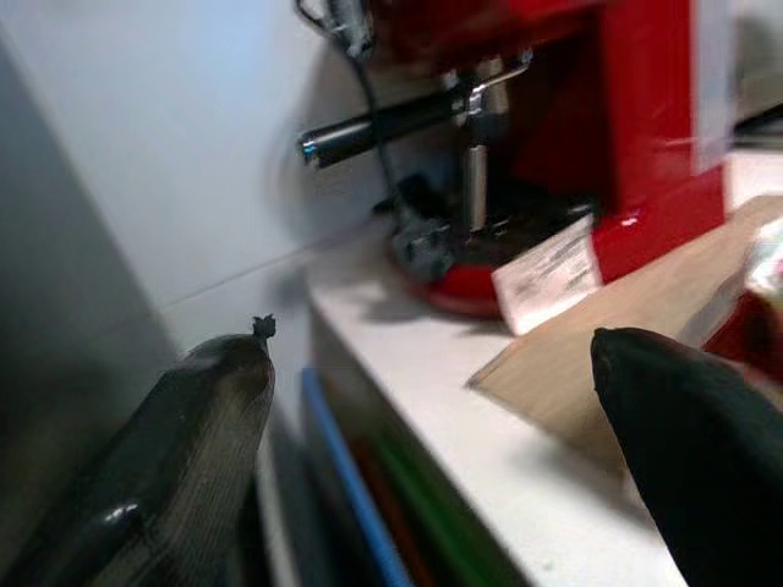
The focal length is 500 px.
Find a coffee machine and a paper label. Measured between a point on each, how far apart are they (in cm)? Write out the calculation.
Coffee machine: at (618, 153), depth ≈ 34.4 cm
Paper label: at (553, 275), depth ≈ 32.8 cm
Difference in the image plane ≈ 10.0 cm
Depth difference = 34.4 - 32.8 = 1.6 cm
Distance = √(difference in the image plane² + depth difference²) = √(10.0² + 1.6²) = 10.1 cm
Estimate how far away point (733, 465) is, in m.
0.06
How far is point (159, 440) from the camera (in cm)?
6.2
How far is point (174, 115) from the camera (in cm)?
43.1
